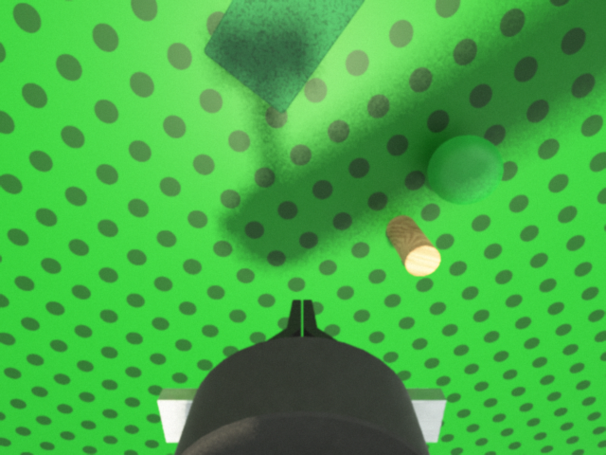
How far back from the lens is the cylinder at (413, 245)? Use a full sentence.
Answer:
Seen from the camera, the cylinder at (413, 245) lies at a depth of 11.1 inches.
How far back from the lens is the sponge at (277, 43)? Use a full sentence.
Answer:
Seen from the camera, the sponge at (277, 43) lies at a depth of 9.1 inches.
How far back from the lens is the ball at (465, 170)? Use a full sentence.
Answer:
Seen from the camera, the ball at (465, 170) lies at a depth of 10.2 inches.
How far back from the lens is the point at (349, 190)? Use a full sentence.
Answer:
Seen from the camera, the point at (349, 190) lies at a depth of 12.6 inches.
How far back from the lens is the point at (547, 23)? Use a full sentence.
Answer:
Seen from the camera, the point at (547, 23) lies at a depth of 10.4 inches.
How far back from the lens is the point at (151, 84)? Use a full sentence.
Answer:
Seen from the camera, the point at (151, 84) lies at a depth of 10.7 inches.
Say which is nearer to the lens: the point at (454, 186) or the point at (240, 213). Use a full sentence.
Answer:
Looking at the point at (454, 186) and the point at (240, 213), the camera sits closer to the point at (454, 186).
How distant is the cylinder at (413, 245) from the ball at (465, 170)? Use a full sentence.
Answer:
The direct distance between the ball at (465, 170) and the cylinder at (413, 245) works out to 2.8 inches.
